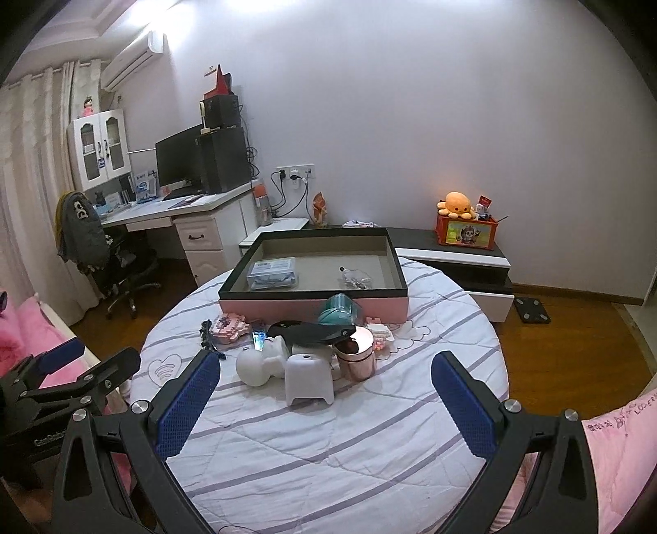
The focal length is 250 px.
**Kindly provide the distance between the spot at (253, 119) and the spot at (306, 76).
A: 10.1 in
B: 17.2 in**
B

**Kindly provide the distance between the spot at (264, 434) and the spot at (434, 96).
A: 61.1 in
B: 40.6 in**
A

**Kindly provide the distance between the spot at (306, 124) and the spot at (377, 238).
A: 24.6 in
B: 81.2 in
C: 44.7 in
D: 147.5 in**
C

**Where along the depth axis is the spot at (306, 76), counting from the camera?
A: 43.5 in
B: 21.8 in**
A

